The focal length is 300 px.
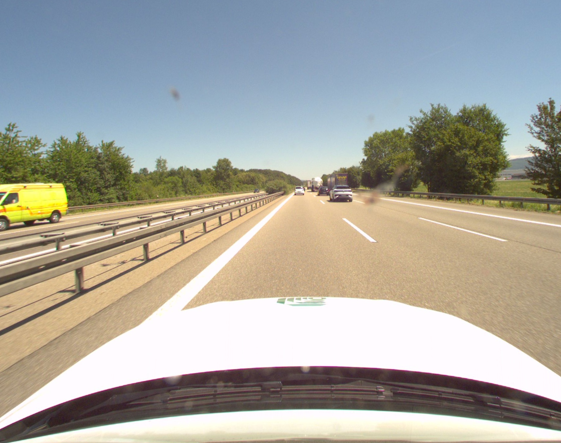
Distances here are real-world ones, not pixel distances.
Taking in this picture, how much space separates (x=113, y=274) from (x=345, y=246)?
4.96 meters

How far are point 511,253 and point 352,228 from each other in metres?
4.86

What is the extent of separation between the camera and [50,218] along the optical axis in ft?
67.6

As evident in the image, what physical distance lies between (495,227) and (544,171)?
645 inches

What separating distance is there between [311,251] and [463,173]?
31.2m

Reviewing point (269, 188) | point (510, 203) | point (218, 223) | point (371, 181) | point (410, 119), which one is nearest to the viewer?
point (218, 223)

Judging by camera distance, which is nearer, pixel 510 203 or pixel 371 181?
pixel 510 203

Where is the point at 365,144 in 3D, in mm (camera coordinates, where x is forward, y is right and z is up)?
(68215, 20183, 17870)

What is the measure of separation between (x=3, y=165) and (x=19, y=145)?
7.69 ft

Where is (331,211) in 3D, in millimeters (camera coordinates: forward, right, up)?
(17481, 3021, 578)

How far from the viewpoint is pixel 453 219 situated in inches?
497

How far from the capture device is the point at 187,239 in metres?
9.55

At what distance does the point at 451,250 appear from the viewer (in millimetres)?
6818

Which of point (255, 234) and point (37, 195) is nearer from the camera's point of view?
point (255, 234)

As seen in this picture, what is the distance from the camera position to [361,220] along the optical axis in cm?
1301

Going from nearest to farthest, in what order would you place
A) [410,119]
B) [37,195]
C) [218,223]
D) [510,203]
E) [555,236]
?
[555,236] < [218,223] < [37,195] < [510,203] < [410,119]

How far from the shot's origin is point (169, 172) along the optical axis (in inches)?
2425

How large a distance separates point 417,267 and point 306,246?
286cm

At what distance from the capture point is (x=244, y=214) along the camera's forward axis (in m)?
17.6

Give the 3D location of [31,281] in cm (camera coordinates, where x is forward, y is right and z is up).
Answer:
(373, -282, -65)

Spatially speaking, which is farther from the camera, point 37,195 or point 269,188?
point 269,188

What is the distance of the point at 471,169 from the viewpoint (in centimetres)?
2901

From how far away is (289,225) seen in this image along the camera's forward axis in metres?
11.8
